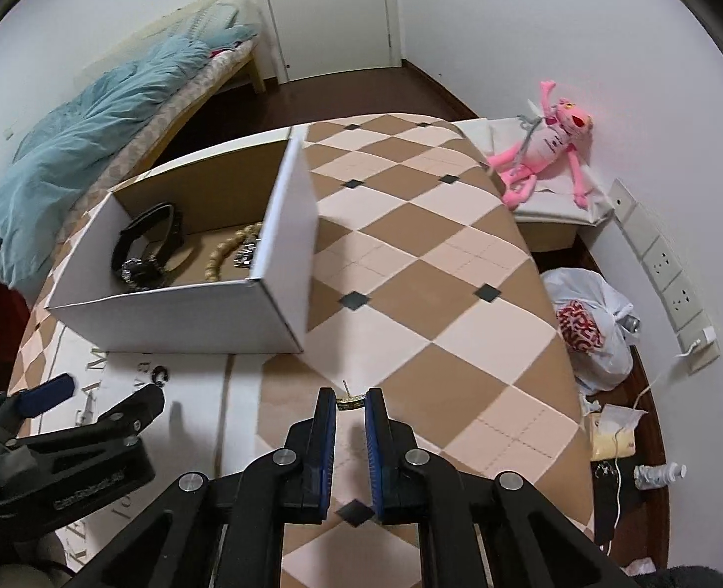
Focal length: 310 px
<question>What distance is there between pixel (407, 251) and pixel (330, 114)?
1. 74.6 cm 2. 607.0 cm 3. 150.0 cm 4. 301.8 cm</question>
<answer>3</answer>
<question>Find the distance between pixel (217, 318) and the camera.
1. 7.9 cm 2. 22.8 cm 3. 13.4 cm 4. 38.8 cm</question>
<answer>3</answer>
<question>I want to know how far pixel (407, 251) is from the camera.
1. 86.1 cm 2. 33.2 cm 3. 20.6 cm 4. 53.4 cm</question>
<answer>3</answer>
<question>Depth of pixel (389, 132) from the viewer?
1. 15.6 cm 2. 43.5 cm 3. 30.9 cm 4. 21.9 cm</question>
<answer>3</answer>
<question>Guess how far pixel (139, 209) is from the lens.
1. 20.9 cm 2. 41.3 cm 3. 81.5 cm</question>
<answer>1</answer>
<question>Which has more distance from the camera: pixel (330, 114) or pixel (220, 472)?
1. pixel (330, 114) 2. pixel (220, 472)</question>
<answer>1</answer>
